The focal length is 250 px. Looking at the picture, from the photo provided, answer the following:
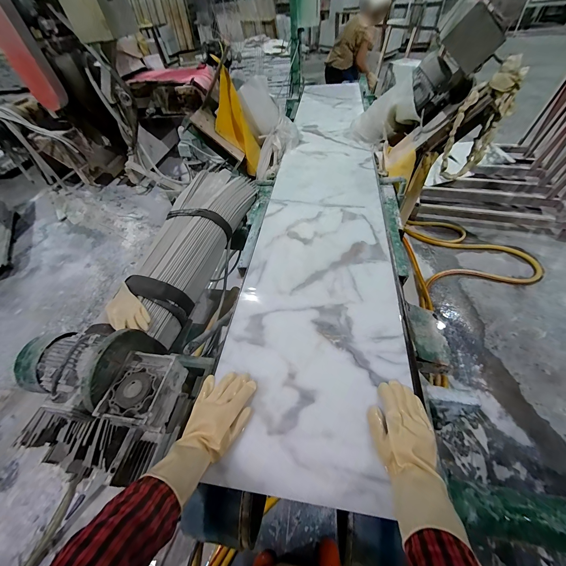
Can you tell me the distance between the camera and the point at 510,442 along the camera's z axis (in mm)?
1108

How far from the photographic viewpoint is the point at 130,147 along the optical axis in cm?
227.5

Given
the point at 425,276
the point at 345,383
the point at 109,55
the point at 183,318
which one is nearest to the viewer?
the point at 345,383

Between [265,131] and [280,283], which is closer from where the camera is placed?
[280,283]

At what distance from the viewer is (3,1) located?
149.0 cm

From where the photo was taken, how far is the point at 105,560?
0.25 metres

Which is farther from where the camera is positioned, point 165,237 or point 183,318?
point 165,237

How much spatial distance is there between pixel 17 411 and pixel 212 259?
51.88 inches

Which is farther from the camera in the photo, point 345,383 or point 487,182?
point 487,182

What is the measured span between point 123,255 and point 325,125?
1.78 meters

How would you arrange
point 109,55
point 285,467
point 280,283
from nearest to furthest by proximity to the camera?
point 285,467, point 280,283, point 109,55

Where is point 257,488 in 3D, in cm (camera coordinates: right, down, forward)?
(-4.8, 38.1, 46.7)

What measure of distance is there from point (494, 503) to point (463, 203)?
2195mm

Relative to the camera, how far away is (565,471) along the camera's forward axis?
1041mm

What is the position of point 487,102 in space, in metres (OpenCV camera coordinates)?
(0.802, -0.711, 0.988)

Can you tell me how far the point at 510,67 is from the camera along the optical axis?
92.8cm

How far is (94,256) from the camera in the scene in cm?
203.1

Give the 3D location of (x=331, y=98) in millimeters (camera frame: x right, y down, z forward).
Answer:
(351, -1330, 1814)

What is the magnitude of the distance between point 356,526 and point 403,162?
4.256 feet

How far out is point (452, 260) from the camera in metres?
1.79

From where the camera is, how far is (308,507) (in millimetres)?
1004

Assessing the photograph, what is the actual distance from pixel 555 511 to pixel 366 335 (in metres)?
0.47

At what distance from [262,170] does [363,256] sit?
0.86m
